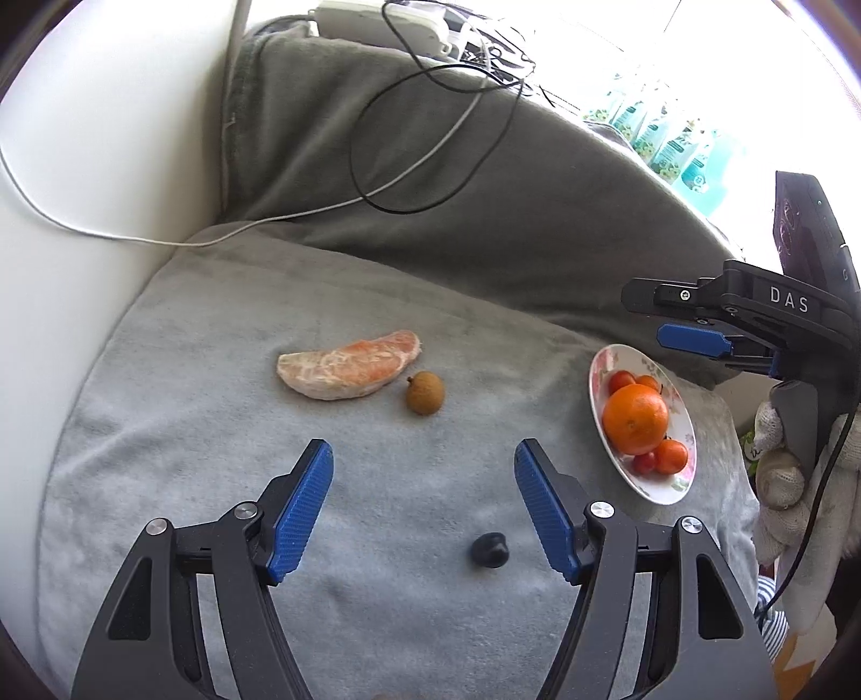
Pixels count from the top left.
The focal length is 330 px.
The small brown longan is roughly 28 mm across.
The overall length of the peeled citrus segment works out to 97 mm.
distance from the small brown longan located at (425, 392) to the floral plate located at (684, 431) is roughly 311 mm
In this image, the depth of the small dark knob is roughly 177 mm.
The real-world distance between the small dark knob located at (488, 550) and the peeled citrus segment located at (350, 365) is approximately 147 mm.
